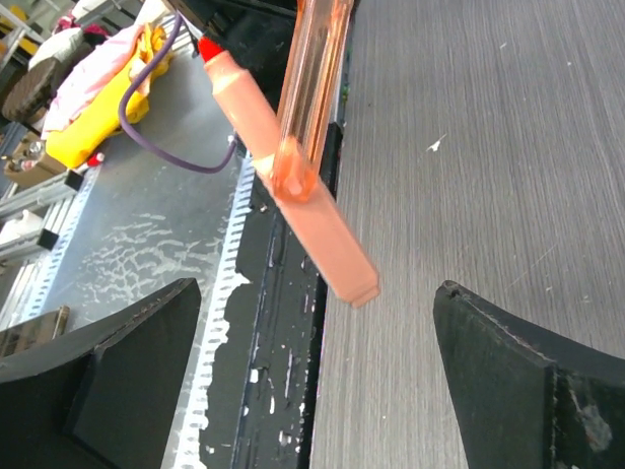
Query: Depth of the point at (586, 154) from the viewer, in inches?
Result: Approximately 12.6 inches.
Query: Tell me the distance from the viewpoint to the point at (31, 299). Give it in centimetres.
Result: Approximately 66.2 centimetres.
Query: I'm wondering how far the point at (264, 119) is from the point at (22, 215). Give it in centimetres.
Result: Approximately 86.8 centimetres.
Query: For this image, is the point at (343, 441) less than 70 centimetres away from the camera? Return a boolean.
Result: True
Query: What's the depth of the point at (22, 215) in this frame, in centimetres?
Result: Approximately 80.3 centimetres.
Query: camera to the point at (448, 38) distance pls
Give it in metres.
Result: Approximately 0.458 metres.
